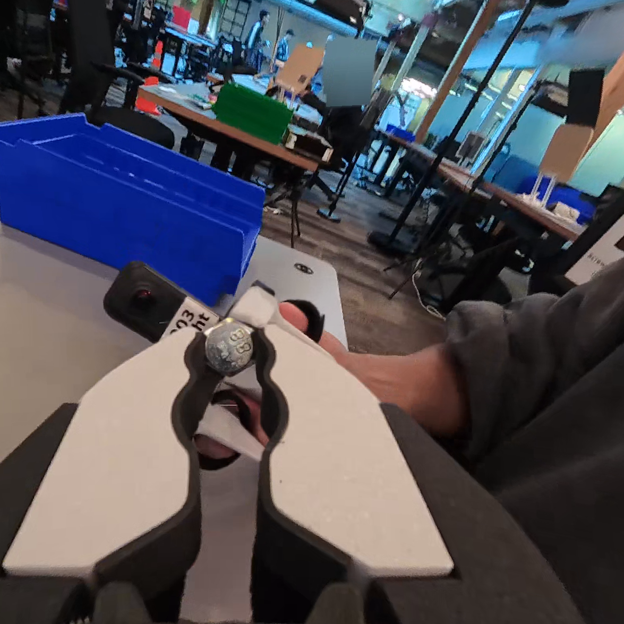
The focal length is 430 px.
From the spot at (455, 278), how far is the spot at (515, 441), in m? 3.510 m.
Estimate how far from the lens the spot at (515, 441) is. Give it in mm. 411 mm.
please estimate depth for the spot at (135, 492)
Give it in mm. 66 mm.
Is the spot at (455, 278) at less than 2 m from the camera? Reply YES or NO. NO.
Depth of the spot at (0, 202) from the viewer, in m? 0.437 m.
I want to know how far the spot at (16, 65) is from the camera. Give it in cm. 339.9 cm.
